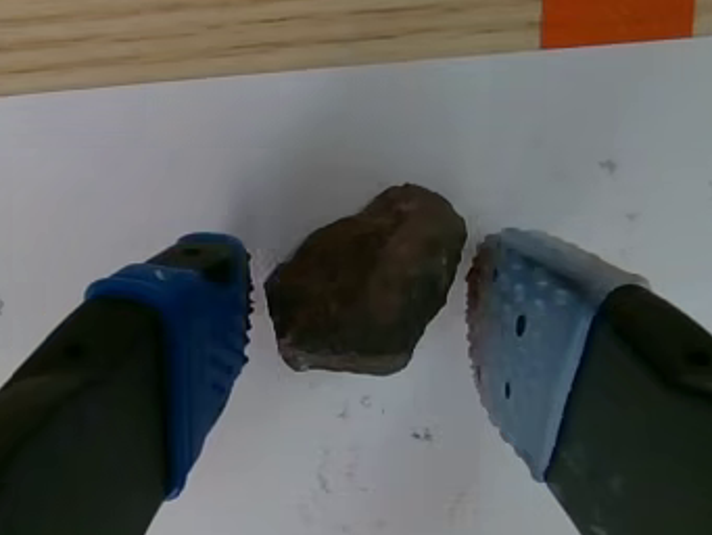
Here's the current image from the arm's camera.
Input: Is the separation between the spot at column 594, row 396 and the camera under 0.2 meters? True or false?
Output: true
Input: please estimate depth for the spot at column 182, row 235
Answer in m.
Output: Roughly 0.116 meters from the viewpoint.
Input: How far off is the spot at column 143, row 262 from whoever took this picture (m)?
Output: It's about 0.116 meters away.
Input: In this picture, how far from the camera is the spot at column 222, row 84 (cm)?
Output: 10.8 centimeters, roughly.
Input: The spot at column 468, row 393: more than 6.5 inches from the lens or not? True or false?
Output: false
